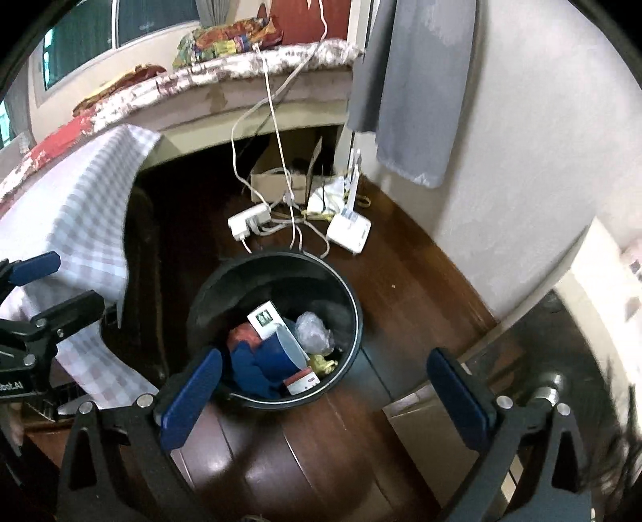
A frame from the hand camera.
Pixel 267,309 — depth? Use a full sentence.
Pixel 267,309 is at a depth of 43.7 cm.
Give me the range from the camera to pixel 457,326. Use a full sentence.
The distance between the lens and pixel 457,326 is 59.4 cm.
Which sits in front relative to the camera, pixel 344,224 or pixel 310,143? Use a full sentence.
The nearer to the camera, of pixel 344,224 and pixel 310,143, is pixel 344,224.
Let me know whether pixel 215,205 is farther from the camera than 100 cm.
no
